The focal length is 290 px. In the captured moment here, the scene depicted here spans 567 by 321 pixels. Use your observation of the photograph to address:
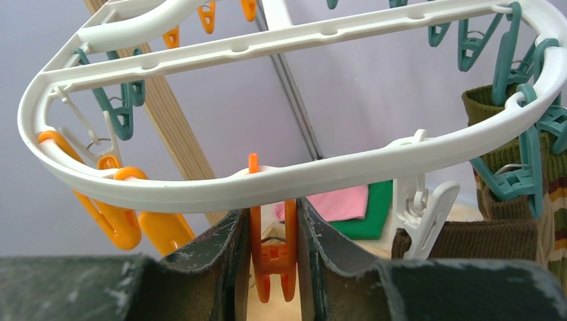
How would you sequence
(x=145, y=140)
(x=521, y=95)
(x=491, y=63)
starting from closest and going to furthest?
(x=521, y=95)
(x=491, y=63)
(x=145, y=140)

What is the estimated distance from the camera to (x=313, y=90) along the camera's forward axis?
2.683 ft

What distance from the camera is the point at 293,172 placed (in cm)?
11.1

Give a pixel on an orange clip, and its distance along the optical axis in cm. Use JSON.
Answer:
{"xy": [271, 261], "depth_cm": 12.5}

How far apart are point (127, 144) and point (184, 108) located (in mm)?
160

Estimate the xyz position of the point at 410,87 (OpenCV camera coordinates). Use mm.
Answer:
(251, -147, 569)

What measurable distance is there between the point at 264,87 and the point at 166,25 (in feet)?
1.976

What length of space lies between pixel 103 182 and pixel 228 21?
721mm

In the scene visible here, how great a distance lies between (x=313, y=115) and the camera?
2.912 feet

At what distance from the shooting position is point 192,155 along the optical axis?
1.571 feet

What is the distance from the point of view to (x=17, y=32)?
53.2 cm

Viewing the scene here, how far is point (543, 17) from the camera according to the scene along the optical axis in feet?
0.554

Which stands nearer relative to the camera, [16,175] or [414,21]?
[414,21]

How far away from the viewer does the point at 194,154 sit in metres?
0.481

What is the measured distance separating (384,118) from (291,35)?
521 mm

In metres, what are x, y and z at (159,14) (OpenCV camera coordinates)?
(-0.103, -0.123, 0.238)

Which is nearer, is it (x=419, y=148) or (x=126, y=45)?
(x=419, y=148)

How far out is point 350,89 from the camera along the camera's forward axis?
2.308 feet

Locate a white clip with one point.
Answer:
[428,207]
